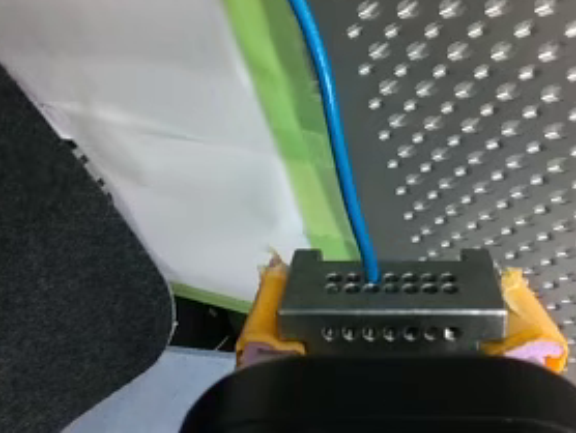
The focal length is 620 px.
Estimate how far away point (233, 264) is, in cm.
52.3
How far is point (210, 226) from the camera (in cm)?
49.7
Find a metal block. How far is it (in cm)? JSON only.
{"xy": [429, 311], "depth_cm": 11.0}
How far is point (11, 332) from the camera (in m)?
0.55
